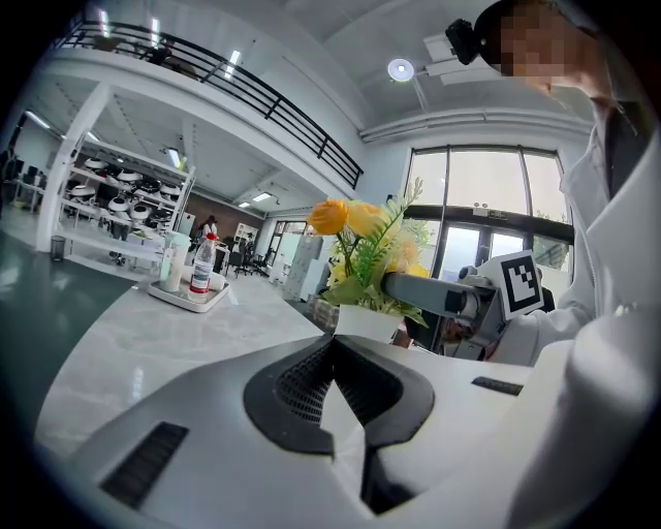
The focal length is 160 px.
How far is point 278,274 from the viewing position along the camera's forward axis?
538.7cm

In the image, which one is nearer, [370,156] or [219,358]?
[219,358]

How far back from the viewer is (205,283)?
1.343 ft

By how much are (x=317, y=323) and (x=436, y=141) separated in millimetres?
4882

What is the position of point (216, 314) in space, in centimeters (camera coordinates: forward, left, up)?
(43.1, 38.1, -17.8)

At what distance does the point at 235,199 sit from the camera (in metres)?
5.49

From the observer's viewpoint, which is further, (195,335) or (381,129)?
(381,129)

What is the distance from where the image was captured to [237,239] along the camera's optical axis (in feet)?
20.35

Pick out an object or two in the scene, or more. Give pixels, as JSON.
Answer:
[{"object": "vase", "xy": [363, 321]}]

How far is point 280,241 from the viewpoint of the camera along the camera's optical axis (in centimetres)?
624.9

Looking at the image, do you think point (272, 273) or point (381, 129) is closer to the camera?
point (381, 129)

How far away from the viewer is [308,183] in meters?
2.91

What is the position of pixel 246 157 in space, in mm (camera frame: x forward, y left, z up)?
(2779, 1864, 2245)

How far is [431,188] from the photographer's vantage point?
296.1 centimetres

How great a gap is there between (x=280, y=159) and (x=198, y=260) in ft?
8.60

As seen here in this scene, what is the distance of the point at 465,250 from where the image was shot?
7.704 feet

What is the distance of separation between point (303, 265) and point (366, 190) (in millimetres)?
2577

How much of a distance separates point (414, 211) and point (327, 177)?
2.00 meters
